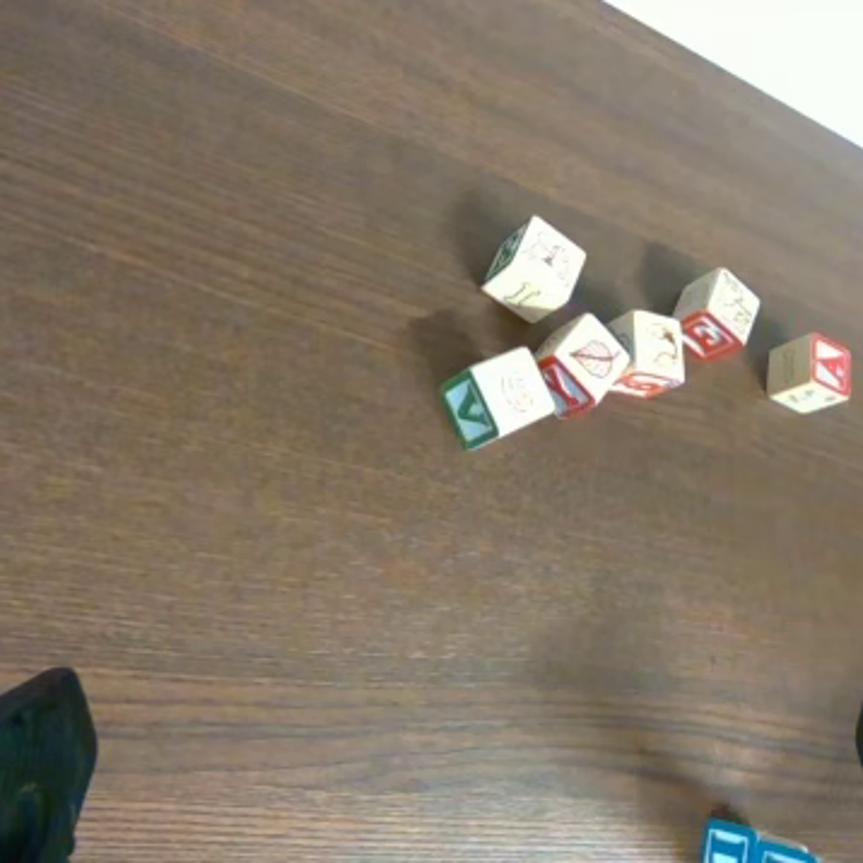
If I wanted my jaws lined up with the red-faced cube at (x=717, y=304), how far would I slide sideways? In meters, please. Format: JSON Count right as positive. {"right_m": 0.117}
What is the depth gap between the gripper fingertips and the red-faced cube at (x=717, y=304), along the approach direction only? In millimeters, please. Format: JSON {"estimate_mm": 305}
